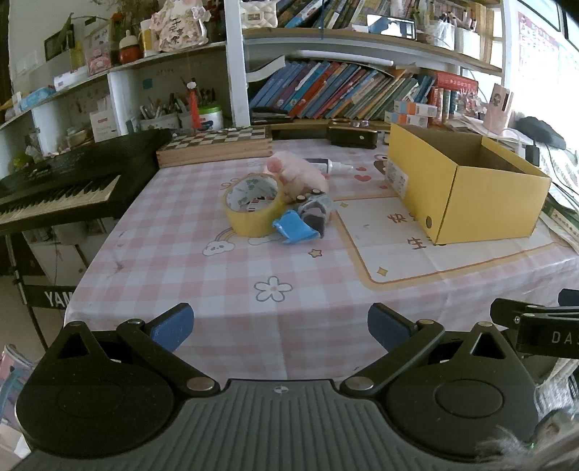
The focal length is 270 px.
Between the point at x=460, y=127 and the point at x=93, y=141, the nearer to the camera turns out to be the point at x=460, y=127.
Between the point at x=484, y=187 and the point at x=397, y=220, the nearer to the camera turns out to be the point at x=484, y=187.
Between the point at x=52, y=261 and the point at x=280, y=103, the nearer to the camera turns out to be the point at x=280, y=103.
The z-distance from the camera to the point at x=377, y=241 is 0.34 m.
